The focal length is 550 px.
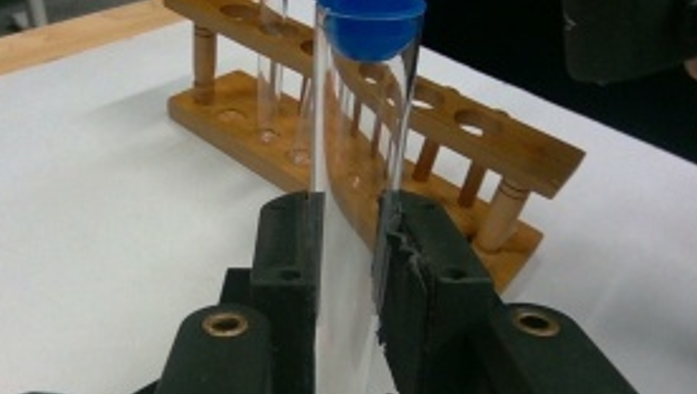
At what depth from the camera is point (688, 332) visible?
30.1cm

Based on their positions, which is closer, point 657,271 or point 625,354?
point 625,354

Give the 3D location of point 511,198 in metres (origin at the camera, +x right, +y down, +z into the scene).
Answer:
(0.072, 0.001, 0.254)

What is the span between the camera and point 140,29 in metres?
0.503

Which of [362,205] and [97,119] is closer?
[362,205]

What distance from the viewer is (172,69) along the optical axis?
41.7cm

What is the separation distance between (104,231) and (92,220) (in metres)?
0.011

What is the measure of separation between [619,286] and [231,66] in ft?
1.029

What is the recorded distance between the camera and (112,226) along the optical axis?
0.281m

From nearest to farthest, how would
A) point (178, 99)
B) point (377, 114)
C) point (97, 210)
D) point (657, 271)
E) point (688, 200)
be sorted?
point (377, 114), point (97, 210), point (657, 271), point (178, 99), point (688, 200)

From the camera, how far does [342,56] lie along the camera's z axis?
0.219ft

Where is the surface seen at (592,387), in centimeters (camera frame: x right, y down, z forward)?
(2.6, 2.1, 6.1)

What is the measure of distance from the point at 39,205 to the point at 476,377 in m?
0.276

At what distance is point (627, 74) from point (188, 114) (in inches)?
11.11

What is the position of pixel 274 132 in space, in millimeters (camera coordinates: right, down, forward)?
(-48, -41, 346)

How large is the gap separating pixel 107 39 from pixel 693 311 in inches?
18.88

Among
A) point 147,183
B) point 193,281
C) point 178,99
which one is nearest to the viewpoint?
point 193,281

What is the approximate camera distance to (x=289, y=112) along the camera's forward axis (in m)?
0.368

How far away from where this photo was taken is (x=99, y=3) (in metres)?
1.906

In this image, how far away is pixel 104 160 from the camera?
320 millimetres

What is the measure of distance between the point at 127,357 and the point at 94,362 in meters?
0.013

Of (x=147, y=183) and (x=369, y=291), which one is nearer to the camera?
(x=369, y=291)

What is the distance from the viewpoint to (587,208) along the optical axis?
0.370m
